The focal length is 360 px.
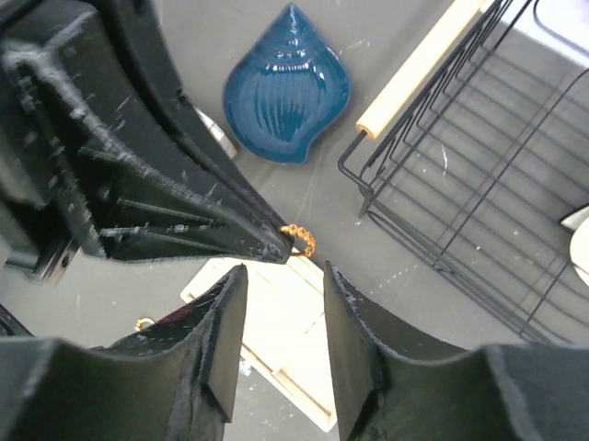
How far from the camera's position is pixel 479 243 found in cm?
42.9

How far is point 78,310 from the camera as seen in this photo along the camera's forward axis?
47.2 cm

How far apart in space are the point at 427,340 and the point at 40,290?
21.80 inches

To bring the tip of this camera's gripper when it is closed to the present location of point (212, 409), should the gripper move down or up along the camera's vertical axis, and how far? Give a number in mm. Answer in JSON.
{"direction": "down", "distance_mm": 22}

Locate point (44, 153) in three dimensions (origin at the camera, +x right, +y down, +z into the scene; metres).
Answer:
(-0.070, -0.020, 0.100)

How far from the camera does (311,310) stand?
42.6 cm

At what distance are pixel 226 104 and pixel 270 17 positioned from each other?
0.153m

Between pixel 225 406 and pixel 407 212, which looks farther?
pixel 407 212

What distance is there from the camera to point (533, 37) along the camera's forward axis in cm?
45.4

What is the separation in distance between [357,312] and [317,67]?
43.1cm

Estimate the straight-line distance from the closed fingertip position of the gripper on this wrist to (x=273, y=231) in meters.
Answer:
0.019

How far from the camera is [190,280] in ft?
1.509

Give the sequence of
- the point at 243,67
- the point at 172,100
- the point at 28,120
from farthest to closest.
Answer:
the point at 243,67
the point at 172,100
the point at 28,120

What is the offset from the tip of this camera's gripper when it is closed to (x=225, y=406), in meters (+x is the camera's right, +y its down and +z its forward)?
(-0.015, 0.030, -0.052)

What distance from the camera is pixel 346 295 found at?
0.107 m

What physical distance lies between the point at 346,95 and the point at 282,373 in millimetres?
345

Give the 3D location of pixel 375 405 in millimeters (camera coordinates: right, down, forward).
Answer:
(15, 32, 64)

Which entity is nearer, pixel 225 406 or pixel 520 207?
pixel 225 406

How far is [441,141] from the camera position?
449 mm

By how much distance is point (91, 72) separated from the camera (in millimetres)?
90

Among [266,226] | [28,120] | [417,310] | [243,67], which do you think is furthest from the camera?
[243,67]

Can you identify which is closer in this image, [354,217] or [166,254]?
[166,254]

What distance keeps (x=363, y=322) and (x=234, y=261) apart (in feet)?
1.209

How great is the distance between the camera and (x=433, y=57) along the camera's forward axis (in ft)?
0.854

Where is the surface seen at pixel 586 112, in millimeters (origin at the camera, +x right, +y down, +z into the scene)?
(354, -135, 432)

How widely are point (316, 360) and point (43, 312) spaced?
1.204 ft

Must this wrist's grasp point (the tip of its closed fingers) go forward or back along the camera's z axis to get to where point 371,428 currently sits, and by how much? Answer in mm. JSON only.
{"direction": "back", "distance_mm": 79}
